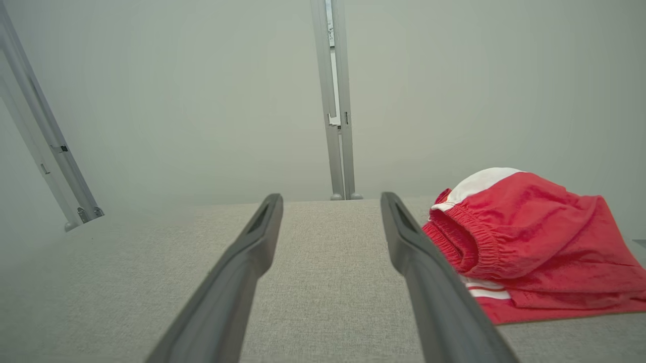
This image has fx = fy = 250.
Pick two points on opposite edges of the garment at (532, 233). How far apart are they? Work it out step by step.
Physical span ≈ 16.2 cm
Endpoints: (527, 172), (540, 319)
Span in the image = √((540 - 527)² + (319 - 172)²) = 148 px
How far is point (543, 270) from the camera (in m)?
0.23
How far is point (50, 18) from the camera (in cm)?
69.6
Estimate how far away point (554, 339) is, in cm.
21.4
